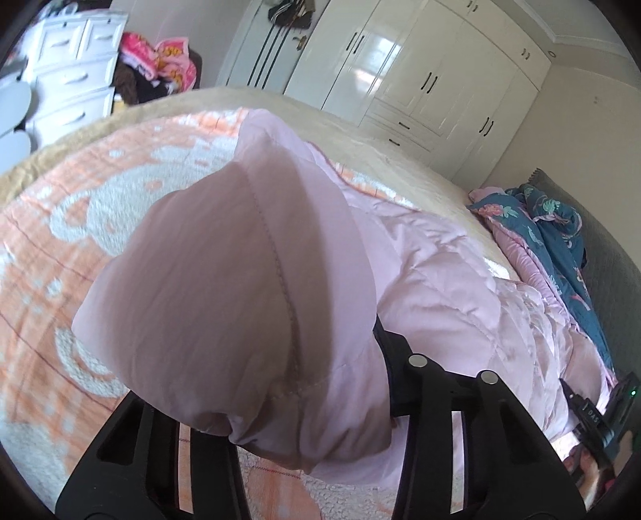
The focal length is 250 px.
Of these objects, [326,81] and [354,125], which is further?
[326,81]

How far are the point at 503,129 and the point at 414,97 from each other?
112.8cm

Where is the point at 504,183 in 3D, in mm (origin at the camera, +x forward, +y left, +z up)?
(2037, -1996, 776)

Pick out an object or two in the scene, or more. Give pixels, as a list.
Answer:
- white dresser (72, 72)
- orange-and-white patterned blanket (80, 224)
- pale pink quilted jacket (433, 280)

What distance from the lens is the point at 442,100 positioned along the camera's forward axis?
1872 mm

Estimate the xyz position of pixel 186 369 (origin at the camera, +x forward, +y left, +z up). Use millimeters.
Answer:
(53, 35, -30)

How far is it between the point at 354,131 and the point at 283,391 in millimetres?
1294

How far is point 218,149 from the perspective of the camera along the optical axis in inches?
14.57

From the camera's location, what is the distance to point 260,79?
7.583ft

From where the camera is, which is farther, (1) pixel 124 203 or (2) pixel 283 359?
(1) pixel 124 203

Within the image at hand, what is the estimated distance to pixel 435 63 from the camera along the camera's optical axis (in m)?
1.634

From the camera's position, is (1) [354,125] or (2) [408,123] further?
(2) [408,123]

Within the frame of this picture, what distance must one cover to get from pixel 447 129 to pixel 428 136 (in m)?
0.226

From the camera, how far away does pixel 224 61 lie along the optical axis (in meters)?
2.141

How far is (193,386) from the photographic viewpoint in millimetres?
51

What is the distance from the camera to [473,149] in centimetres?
213.3

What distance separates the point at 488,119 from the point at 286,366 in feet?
9.676

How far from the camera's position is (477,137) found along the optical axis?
204.3 cm
